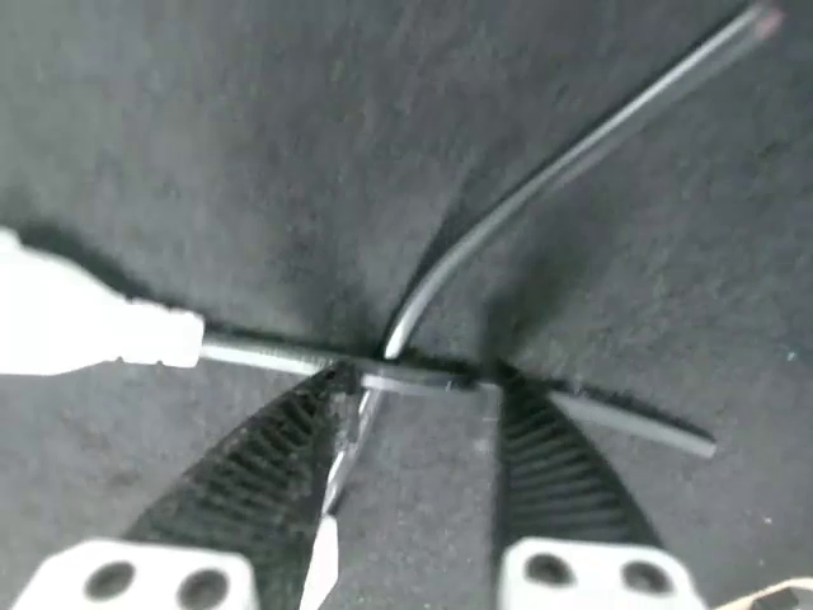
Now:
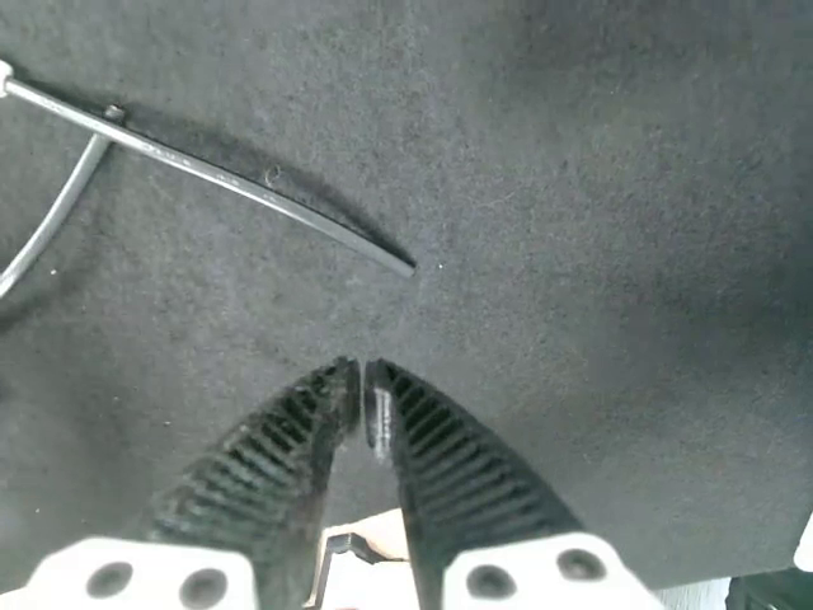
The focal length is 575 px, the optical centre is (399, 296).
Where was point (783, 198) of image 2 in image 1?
out of view
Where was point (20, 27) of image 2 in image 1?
[178, 242]
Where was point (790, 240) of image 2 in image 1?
out of view
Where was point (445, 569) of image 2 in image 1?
on the gripper
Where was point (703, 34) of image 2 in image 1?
out of view
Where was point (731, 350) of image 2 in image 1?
out of view
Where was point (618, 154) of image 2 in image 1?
out of view
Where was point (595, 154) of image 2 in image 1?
out of view
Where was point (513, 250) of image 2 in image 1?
out of view
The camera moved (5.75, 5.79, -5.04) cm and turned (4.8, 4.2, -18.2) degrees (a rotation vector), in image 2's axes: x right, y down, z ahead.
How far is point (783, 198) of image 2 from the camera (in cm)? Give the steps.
In image 1: out of view, so can't triangulate
Depth by eye: about 17.1 cm
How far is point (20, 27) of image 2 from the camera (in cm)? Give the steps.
In image 1: (178, 242)
Lens distortion: small
Without the rotation = (178, 242) rotated by (-4.8, -4.2, 18.2) degrees = (152, 214)
Disparity in y = 214 - 27 = 187 px
Pixels from centre = 214 - 296 = -82 px
Depth = (focal length * move down - pixels from centre * move ahead) / disparity = (575 * 5.79 - (-82) * (-5.04)) / 187 = (3329.25 - 413.28) / 187 = 2915.97 / 187 = 15.6 cm
